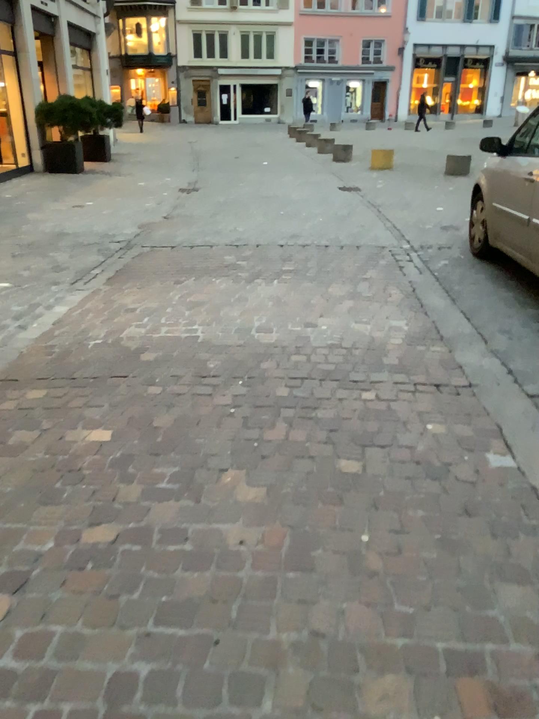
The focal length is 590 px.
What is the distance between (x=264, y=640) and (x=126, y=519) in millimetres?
686

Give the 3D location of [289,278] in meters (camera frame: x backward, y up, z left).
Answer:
(-4.96, 0.62, -0.17)

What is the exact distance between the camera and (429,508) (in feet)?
6.94

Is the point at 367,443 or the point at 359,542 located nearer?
the point at 359,542

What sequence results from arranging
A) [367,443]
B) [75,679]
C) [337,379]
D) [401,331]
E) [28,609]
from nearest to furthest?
1. [75,679]
2. [28,609]
3. [367,443]
4. [337,379]
5. [401,331]

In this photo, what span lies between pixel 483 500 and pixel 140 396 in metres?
1.63

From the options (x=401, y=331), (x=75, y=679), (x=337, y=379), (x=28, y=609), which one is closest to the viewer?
(x=75, y=679)

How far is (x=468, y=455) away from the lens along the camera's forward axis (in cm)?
247

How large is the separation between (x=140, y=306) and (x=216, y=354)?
3.70ft

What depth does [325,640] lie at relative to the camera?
1.56m

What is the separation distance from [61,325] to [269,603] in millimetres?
2802

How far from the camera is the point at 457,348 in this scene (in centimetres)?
361

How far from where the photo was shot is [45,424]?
267 cm

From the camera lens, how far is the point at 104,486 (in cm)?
221

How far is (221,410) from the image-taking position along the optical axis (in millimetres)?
2768

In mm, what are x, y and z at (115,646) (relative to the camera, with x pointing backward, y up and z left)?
(-1538, -764, 398)

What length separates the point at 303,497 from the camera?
7.05 feet

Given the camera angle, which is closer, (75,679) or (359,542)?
(75,679)

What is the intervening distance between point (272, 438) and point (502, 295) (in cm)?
289

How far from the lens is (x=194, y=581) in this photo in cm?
175

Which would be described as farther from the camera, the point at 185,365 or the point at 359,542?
the point at 185,365

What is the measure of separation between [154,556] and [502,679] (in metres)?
1.03

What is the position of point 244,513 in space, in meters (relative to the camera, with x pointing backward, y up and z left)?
(-2.05, -0.56, 0.08)
